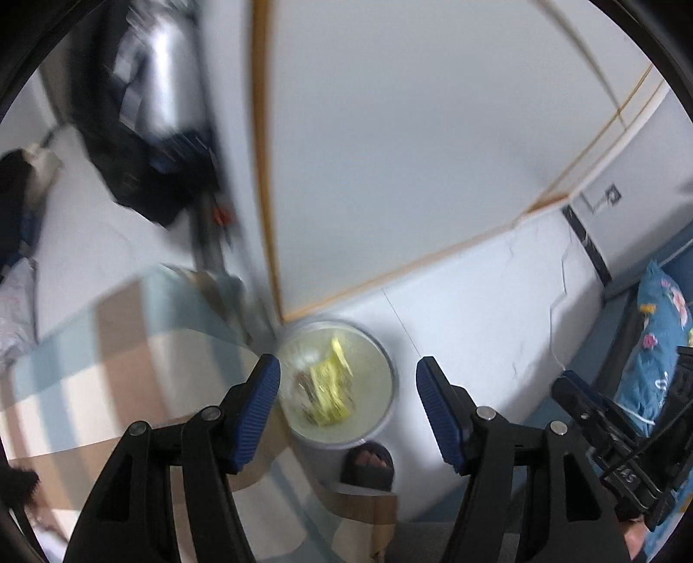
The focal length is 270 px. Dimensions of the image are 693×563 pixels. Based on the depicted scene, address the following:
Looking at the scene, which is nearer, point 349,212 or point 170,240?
point 349,212

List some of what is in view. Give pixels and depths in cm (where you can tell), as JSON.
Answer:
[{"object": "white wood-trimmed panel", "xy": [390, 152], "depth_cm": 20.7}, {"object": "dark open-toed slipper", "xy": [368, 464], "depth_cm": 49.0}, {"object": "pale tiled floor", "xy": [498, 347], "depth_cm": 69.7}, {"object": "blue floral cushion", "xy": [658, 338]}, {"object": "round white plastic wastebasket", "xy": [390, 386], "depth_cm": 38.8}, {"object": "crumpled yellow printed wrapper", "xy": [329, 392], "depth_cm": 51.6}]

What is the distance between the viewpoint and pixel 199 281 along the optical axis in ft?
0.890

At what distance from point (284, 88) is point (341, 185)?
116mm

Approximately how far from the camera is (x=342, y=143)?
174 mm

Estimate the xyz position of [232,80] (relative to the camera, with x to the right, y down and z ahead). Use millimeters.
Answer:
(-56, -106, 91)

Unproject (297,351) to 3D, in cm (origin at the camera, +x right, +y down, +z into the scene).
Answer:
(-8.4, 9.8, 46.0)

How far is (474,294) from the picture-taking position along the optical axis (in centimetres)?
74.5

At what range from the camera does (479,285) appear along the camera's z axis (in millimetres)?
759

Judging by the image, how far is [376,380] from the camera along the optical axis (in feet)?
1.414

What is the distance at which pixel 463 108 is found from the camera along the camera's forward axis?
0.180 m

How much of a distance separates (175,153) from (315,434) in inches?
16.39

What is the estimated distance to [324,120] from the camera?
14.6 centimetres

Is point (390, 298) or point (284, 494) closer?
point (284, 494)

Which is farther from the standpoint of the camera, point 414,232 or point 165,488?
point 414,232

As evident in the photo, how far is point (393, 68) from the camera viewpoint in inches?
4.80

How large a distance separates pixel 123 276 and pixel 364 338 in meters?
0.703

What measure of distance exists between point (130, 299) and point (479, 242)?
2.836 ft
